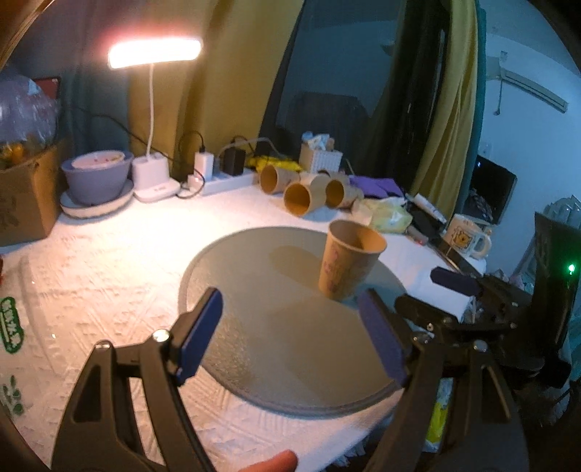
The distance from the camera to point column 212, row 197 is 46 cm.
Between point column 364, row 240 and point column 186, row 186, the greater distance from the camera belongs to point column 186, row 186.
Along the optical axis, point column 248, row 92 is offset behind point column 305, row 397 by 30 cm.
